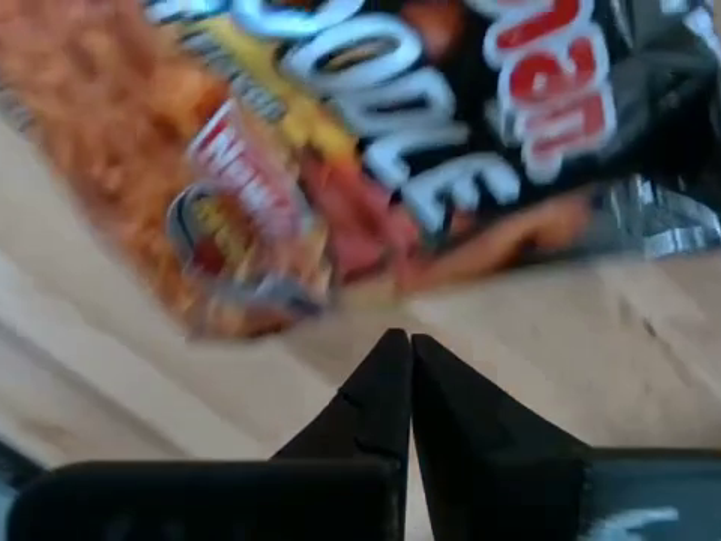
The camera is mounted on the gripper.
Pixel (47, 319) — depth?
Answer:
about 7.2 in
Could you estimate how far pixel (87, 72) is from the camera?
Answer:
about 4.6 in
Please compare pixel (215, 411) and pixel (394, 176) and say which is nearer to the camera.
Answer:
pixel (394, 176)
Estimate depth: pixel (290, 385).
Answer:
about 6.6 in
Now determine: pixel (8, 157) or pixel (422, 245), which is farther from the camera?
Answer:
pixel (8, 157)
